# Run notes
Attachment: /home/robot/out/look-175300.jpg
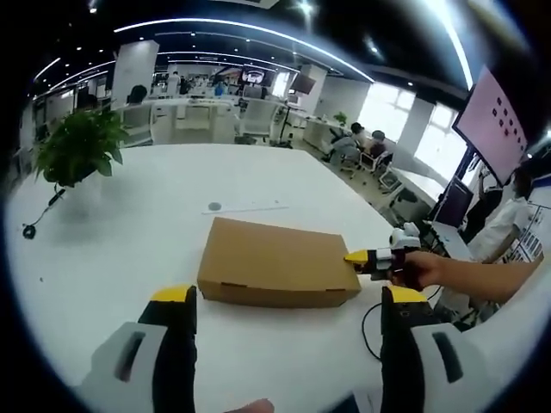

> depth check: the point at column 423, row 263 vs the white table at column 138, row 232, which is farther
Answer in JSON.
{"answer": "white table at column 138, row 232"}
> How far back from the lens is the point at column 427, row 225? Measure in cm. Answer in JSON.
{"answer_cm": 63.3}
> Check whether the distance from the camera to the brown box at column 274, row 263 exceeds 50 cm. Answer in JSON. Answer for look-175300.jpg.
{"answer": false}
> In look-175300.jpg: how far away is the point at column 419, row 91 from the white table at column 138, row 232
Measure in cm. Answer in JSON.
{"answer_cm": 611.4}
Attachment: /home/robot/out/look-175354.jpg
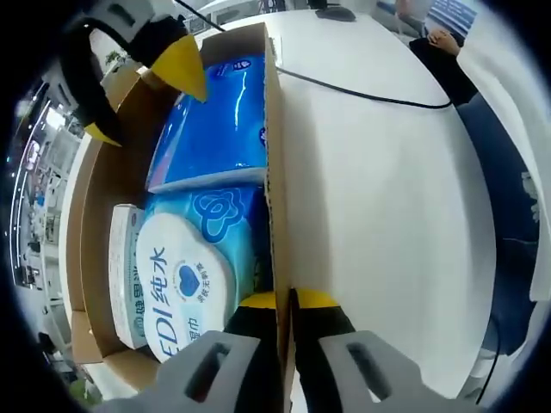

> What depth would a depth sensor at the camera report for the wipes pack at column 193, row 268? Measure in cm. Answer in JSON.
{"answer_cm": 8.0}
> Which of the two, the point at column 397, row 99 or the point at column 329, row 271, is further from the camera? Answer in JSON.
{"answer": "point at column 397, row 99"}
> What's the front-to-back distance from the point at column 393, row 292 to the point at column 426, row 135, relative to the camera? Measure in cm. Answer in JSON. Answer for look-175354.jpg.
{"answer_cm": 2.7}
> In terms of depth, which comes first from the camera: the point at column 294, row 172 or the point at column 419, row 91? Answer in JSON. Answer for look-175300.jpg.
{"answer": "point at column 294, row 172"}
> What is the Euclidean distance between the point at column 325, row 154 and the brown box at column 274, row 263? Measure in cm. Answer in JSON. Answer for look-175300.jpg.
{"answer_cm": 403.8}
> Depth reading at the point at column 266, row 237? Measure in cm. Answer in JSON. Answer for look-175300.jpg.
{"answer_cm": 35.8}
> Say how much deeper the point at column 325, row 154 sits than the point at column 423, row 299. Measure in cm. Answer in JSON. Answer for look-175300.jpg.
{"answer_cm": 392.4}
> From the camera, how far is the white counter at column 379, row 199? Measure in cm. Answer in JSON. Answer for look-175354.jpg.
{"answer_cm": 13.8}
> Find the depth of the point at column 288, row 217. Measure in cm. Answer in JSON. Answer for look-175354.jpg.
{"answer_cm": 14.5}
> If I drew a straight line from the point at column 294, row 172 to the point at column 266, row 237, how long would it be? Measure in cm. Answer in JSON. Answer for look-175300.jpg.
{"answer_cm": 58.8}
